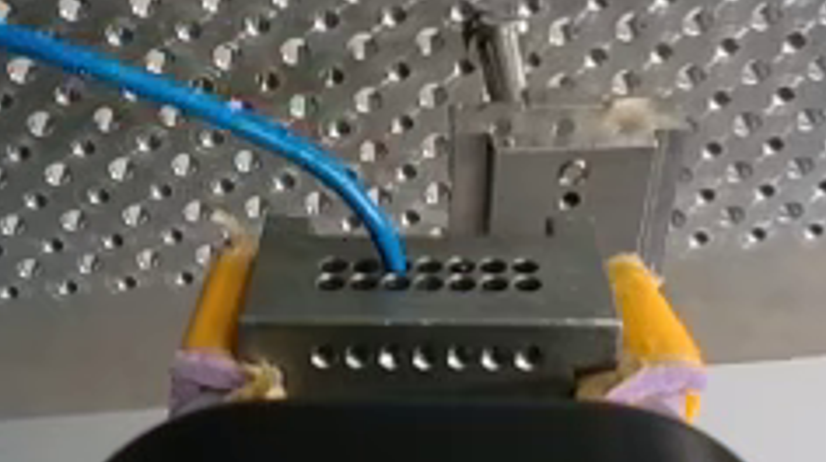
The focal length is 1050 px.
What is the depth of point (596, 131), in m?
0.20
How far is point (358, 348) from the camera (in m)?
0.12
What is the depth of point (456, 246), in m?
0.12
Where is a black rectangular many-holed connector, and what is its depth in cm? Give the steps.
Location: (481, 323)
Endpoints: (246, 308), (610, 308)
Span in the image = 610 − 246 = 364 px
Real span ≈ 4.0 cm
Depth = focal length × real span / span in the image = 1050 × 4.0 / 364 = 11.5 cm
